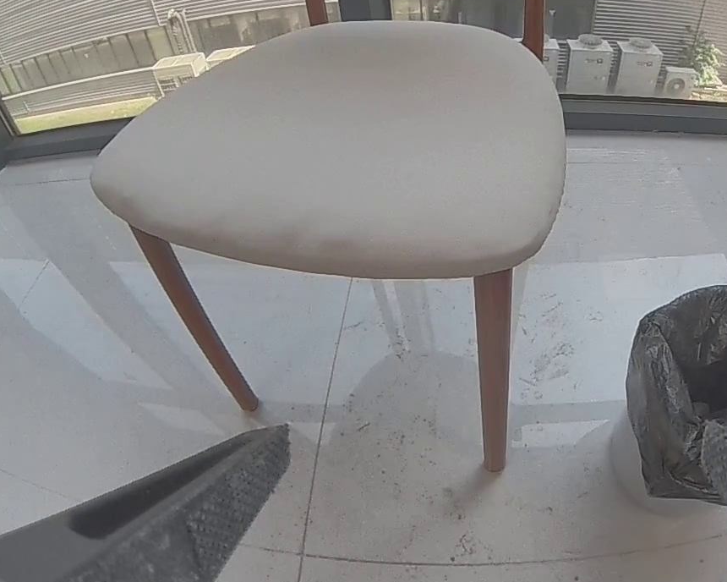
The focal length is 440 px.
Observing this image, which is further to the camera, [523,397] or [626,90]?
[626,90]

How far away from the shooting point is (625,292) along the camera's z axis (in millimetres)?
664

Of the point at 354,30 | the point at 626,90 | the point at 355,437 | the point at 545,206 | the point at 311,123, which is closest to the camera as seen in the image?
the point at 545,206

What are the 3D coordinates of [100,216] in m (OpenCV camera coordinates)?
(-0.662, -0.161, 1.047)

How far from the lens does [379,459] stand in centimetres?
60.0

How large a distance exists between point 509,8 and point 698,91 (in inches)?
22.81

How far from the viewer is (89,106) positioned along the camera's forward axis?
1203mm

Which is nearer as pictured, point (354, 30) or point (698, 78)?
point (354, 30)

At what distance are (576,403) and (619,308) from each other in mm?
192

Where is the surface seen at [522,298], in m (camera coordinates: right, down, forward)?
(0.261, 0.016, 0.703)

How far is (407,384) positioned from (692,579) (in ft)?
1.545

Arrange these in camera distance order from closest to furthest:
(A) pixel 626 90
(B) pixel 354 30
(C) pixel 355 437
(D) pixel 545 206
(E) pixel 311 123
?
(D) pixel 545 206 < (E) pixel 311 123 < (B) pixel 354 30 < (C) pixel 355 437 < (A) pixel 626 90

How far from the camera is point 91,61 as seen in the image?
1.079 meters

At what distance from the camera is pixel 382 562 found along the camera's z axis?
1.698ft

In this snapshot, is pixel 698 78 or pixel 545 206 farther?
pixel 698 78

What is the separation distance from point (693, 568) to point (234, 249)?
0.616 meters

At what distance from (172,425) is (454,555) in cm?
44.5

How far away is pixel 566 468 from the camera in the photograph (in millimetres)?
530

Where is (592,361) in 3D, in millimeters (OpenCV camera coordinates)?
(342, 118, 612)

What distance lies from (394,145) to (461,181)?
6.2 centimetres

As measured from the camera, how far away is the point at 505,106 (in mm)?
303

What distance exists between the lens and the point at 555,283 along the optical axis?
0.707 meters

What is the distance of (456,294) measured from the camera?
0.740 meters
